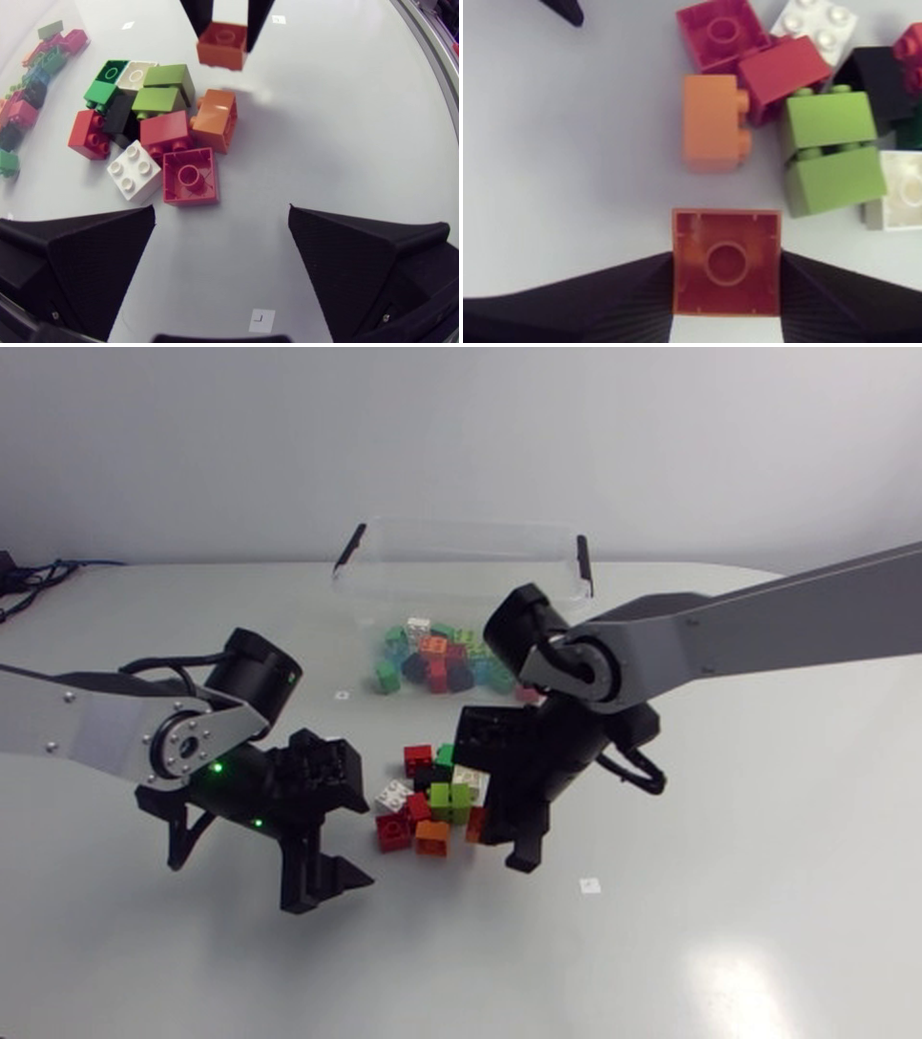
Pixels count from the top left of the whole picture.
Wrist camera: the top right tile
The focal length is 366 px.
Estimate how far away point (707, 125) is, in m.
0.13
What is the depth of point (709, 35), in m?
0.14
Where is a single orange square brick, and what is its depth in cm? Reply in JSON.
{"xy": [725, 255], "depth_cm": 10.2}
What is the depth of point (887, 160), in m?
0.14
